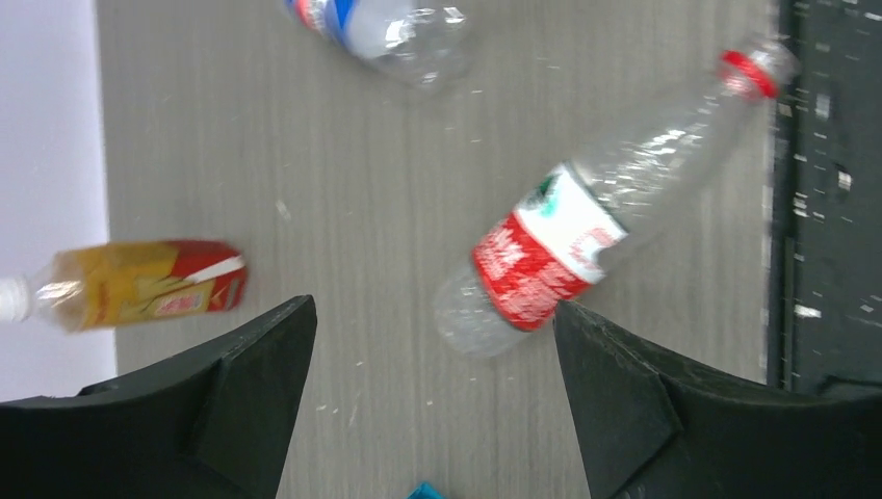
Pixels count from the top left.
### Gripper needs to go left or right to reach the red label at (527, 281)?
right

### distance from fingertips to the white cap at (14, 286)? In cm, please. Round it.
33 cm

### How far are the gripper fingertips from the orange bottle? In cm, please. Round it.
32 cm

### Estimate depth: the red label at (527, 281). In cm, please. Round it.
25 cm

